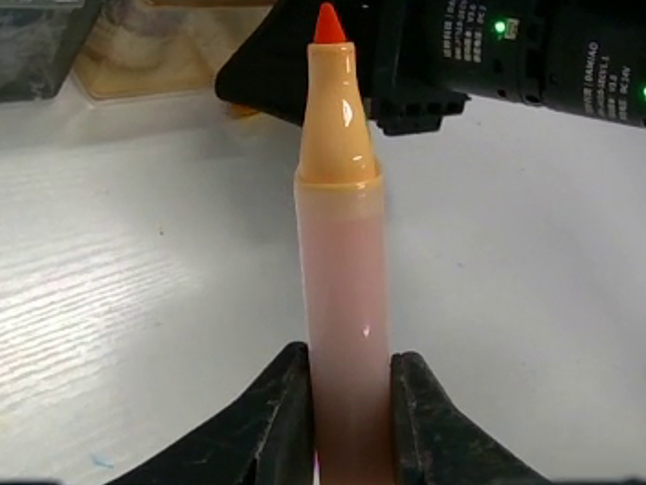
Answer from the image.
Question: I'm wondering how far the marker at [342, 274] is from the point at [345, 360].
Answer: It's about 1.5 centimetres.

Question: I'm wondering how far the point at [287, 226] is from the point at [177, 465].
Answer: It's about 26.3 centimetres.

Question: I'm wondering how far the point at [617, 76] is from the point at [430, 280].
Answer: It's about 16.6 centimetres.

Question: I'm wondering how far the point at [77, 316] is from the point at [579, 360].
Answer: It's about 29.3 centimetres.

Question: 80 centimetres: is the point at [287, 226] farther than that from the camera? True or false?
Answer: False

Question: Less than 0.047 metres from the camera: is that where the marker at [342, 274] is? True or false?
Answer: False

